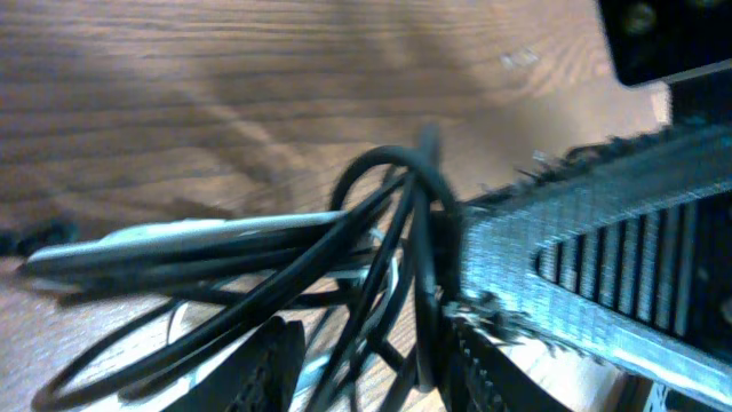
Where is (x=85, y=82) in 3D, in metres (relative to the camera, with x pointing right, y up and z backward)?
(-0.124, 0.054, -0.161)

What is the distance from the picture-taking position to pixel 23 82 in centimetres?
14.8

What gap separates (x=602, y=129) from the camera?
0.556 meters

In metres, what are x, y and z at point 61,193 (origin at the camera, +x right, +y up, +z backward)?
(-0.126, 0.005, -0.151)

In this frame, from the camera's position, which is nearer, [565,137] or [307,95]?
[307,95]

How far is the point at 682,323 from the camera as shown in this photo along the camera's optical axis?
7.8 centimetres

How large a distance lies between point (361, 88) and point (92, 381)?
0.719 feet

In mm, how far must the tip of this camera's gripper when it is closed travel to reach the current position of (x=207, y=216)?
124

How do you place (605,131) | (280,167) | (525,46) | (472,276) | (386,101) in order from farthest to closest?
(605,131) > (525,46) > (386,101) > (280,167) > (472,276)

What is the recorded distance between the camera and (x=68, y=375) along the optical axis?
145 mm

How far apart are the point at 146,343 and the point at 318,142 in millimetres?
140

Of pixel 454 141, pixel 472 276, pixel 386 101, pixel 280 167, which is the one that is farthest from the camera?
pixel 454 141

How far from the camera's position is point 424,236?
0.079 m

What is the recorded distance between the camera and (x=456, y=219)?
72 millimetres

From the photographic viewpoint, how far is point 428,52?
1.036ft

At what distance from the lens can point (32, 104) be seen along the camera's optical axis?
0.489 feet

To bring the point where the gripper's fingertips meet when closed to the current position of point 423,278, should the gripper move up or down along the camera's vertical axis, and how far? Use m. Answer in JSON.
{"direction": "up", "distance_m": 0.018}

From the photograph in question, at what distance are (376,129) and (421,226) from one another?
19.5 cm

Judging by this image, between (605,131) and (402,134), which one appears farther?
(605,131)

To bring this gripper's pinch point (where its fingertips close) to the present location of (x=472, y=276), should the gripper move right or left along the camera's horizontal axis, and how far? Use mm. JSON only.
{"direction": "right", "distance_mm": 21}

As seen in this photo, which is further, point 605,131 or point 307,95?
point 605,131

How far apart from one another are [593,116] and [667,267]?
1.809ft

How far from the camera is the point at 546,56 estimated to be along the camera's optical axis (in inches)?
18.23

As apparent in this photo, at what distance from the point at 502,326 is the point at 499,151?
1.033 ft

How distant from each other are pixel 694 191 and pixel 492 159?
11.48 inches

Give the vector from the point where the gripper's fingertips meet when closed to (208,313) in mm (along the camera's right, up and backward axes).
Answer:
(-77, -18, -85)

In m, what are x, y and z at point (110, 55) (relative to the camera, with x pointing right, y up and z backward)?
(-0.118, 0.069, -0.168)
